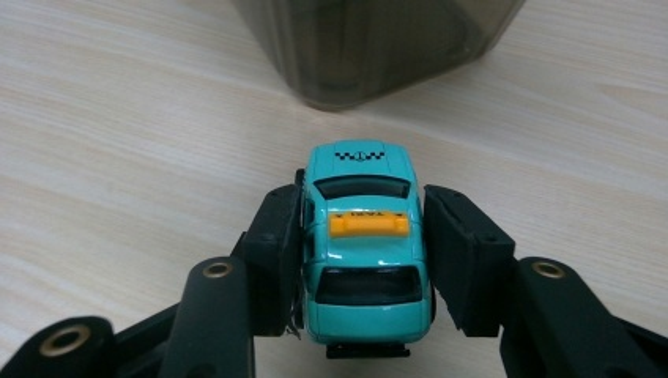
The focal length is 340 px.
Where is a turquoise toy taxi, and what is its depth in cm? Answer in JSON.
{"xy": [367, 304], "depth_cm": 8.0}
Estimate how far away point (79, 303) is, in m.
0.13
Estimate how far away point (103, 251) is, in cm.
13.6
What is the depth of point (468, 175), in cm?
15.7
